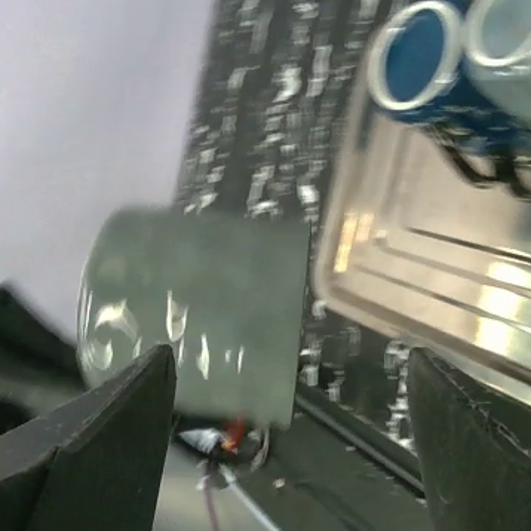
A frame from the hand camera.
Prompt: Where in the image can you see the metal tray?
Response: 513,334

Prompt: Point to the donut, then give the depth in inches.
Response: Donut not found.

